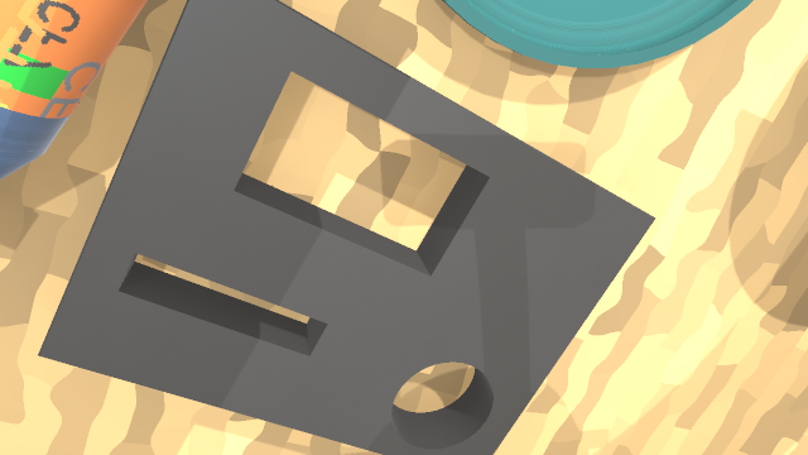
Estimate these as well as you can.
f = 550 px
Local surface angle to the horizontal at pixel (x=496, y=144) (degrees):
0
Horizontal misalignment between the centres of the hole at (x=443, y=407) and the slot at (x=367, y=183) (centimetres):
8.5
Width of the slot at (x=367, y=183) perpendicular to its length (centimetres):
3.5
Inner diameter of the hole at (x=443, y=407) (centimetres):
3.6
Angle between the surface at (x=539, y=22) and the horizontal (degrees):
25
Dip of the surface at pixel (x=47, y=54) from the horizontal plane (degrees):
46
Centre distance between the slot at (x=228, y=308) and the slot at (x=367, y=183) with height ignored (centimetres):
5.4
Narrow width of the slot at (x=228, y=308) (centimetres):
1.2
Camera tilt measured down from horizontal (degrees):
65
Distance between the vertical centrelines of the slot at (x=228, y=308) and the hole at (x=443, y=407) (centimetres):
8.0
